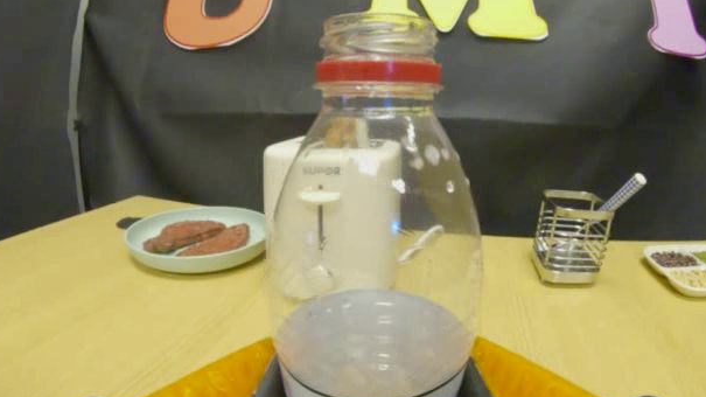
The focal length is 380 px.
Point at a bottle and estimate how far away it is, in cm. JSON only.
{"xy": [376, 243], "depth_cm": 8.9}
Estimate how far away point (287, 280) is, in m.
0.097
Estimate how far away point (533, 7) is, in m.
0.557
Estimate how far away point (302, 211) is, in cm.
9.3
